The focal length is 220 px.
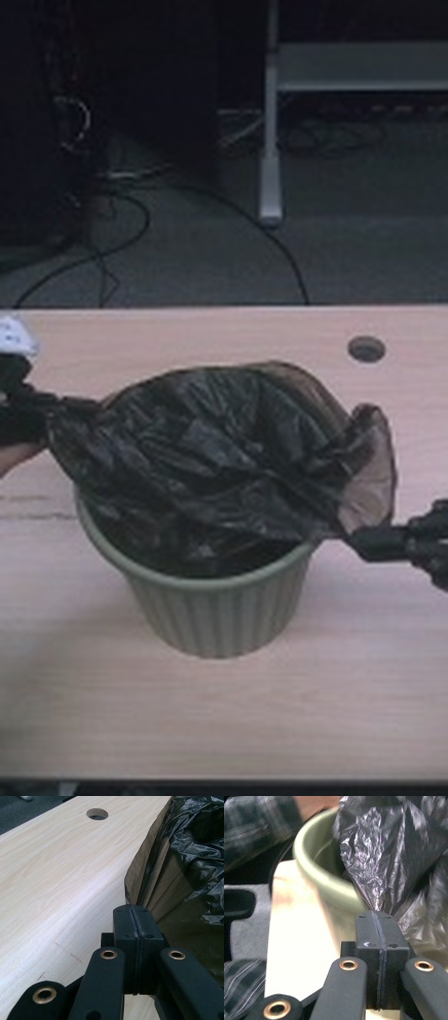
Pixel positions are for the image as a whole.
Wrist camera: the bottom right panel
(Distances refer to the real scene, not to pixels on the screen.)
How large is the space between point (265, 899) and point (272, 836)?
3.726ft

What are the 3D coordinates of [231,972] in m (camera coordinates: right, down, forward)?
(-0.185, 0.114, 0.404)

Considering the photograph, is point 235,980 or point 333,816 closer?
point 333,816

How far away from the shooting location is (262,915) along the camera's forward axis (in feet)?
4.580

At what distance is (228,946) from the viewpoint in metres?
0.533

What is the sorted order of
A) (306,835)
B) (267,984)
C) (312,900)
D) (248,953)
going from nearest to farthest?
(306,835)
(267,984)
(312,900)
(248,953)

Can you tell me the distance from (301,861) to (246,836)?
0.206 meters

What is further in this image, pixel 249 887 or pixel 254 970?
pixel 249 887

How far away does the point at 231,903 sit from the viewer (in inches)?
17.72

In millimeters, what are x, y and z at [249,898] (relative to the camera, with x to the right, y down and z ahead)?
(-175, -20, 464)

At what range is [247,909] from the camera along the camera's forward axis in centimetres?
44.3

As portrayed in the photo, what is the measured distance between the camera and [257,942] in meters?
1.233

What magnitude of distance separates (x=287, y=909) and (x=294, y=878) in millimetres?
110

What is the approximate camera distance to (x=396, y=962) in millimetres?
77

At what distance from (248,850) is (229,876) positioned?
3.360 ft

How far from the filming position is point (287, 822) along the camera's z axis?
13.71 inches

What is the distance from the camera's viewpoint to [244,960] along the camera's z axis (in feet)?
1.394
